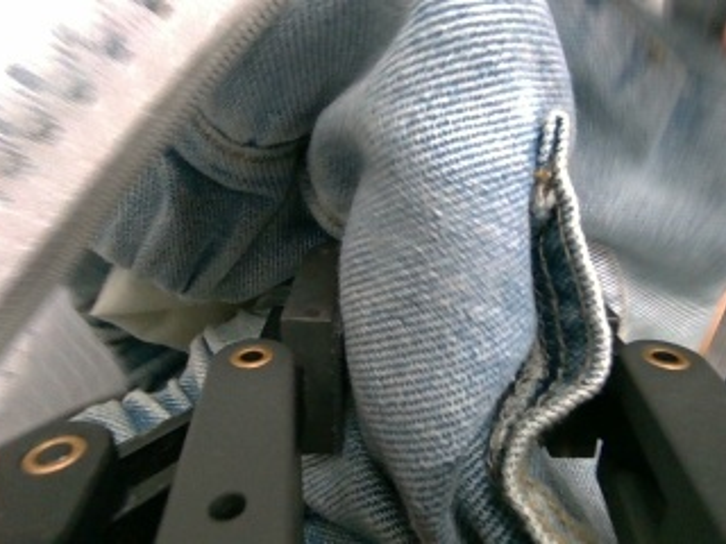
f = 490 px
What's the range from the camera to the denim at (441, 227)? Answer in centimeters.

about 6.5 cm

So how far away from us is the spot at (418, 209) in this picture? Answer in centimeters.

about 6.5 cm

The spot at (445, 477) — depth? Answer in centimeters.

about 6.7 cm

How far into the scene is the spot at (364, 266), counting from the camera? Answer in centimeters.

about 7.0 cm

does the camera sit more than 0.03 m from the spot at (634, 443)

yes

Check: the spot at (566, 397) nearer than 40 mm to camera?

no

